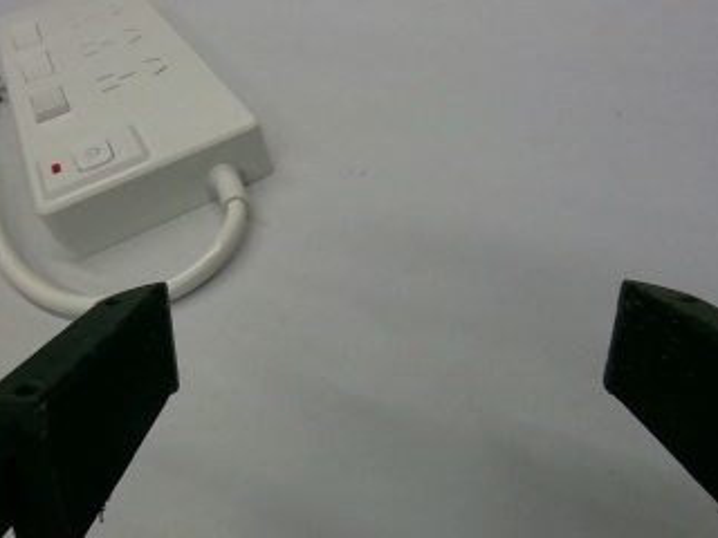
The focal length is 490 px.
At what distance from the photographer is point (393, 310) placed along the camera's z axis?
0.504 ft

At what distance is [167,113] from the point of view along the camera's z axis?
195 mm

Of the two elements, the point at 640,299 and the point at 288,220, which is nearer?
the point at 640,299

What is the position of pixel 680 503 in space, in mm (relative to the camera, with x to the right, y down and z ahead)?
(73, 54, 112)

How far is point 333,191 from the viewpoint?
0.19m

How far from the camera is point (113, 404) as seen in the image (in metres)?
0.07

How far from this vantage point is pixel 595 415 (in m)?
0.13

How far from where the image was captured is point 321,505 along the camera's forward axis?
0.12 m

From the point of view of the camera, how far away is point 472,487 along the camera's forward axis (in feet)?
0.39

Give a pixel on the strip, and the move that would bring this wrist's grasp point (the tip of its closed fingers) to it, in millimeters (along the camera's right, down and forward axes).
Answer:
(113,110), offset (-109, -72, 87)

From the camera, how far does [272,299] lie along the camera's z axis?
0.526 ft

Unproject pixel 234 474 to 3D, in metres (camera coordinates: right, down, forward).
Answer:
(-0.032, 0.053, 0.125)

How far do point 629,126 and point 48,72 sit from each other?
26.5cm

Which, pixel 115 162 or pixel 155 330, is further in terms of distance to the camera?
pixel 115 162

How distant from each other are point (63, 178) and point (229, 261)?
2.62 inches

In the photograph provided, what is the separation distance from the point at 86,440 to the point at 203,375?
0.08 m

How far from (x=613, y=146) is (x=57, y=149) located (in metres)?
0.22

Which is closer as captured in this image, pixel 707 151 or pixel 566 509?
pixel 566 509
